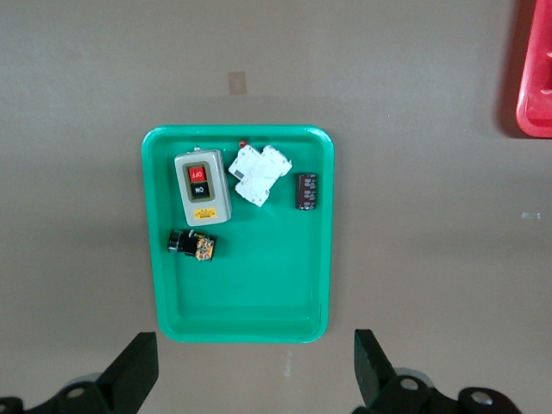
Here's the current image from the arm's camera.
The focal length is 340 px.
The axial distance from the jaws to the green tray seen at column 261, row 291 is 36.2 centimetres.
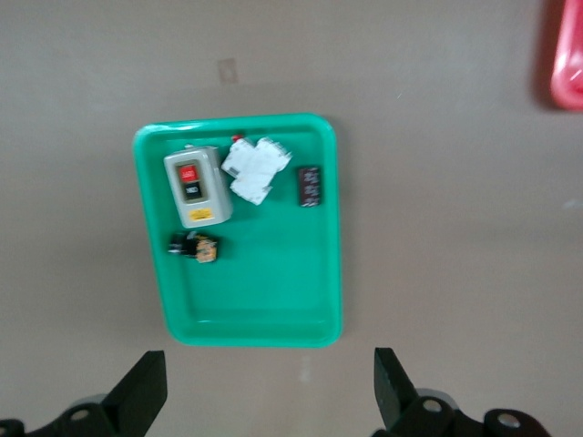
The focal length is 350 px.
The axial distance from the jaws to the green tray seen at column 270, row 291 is 36.2 centimetres.
